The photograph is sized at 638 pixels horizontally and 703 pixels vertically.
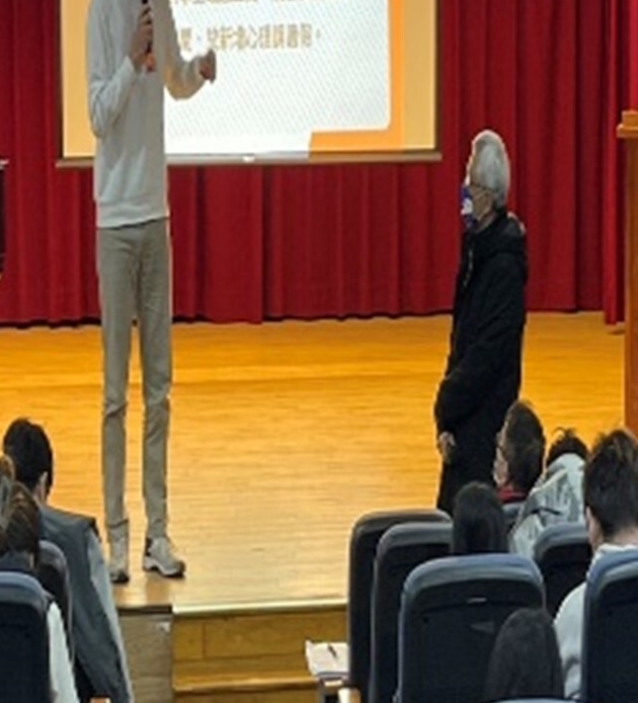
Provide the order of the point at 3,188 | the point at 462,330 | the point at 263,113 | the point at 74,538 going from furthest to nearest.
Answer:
1. the point at 263,113
2. the point at 3,188
3. the point at 462,330
4. the point at 74,538

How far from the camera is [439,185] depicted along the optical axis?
46.4ft

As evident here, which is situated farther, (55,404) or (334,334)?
(334,334)

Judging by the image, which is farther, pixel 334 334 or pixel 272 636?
pixel 334 334

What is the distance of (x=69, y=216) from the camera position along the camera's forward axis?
1384 cm

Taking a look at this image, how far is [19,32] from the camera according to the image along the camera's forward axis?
44.6 ft

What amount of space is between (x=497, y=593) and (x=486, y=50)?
9.48 meters

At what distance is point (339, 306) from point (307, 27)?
2.07 m

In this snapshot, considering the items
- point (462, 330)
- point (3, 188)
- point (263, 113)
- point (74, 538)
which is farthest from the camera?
point (263, 113)

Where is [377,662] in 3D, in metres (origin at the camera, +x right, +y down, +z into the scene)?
(0.12, 0.63, 5.55)

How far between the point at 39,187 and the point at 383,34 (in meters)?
2.19

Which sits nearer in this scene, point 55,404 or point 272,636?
point 272,636

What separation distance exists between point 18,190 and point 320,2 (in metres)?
2.11

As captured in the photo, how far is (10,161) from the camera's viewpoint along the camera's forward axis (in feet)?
44.9

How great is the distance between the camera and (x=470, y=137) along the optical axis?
1404 centimetres

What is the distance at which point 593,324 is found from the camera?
13761 millimetres

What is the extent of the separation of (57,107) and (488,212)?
6.48 m

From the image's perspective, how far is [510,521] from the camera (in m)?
6.34

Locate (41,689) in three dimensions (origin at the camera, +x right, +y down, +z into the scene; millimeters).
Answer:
(-490, 598, 4862)

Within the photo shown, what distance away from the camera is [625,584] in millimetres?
4630

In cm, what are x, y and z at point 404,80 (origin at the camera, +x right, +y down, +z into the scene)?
(39, -123, 1255)

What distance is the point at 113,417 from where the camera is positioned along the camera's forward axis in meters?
7.94

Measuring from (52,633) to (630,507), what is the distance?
1108 mm
